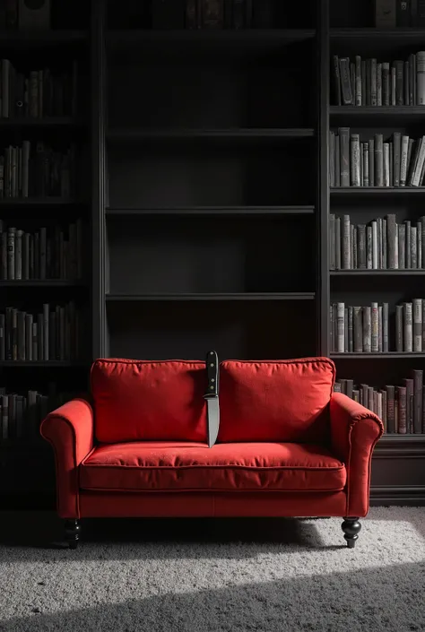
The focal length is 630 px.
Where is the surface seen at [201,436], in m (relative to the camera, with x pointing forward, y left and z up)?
(3.03, 0.05, -0.58)

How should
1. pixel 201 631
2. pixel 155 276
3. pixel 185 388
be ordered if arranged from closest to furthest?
pixel 201 631 < pixel 185 388 < pixel 155 276

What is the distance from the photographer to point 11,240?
3344mm

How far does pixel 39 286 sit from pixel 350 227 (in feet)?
5.62

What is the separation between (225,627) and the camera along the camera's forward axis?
79.0 inches

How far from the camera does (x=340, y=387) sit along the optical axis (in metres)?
3.38

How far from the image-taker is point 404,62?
338 cm

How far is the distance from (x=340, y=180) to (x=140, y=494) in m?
1.91

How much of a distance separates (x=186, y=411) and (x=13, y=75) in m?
2.03

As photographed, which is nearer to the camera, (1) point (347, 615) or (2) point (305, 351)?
(1) point (347, 615)

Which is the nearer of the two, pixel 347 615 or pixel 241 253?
pixel 347 615

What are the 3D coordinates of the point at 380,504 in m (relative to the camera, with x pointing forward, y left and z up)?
(3.31, -0.89, -1.00)

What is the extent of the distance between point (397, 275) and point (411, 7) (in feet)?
4.77

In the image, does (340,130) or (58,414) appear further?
(340,130)

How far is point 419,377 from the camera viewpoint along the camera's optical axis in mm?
3375

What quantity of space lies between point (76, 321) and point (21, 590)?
1454 millimetres

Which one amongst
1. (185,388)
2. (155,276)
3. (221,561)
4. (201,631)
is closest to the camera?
(201,631)

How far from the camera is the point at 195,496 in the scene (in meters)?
2.65

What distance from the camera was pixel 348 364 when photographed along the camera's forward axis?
358cm

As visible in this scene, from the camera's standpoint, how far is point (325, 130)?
3.26 metres

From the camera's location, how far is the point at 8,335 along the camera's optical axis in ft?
11.1

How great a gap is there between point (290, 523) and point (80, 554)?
101 cm

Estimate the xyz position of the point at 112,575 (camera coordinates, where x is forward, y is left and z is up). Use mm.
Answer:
(2414, 385, -999)
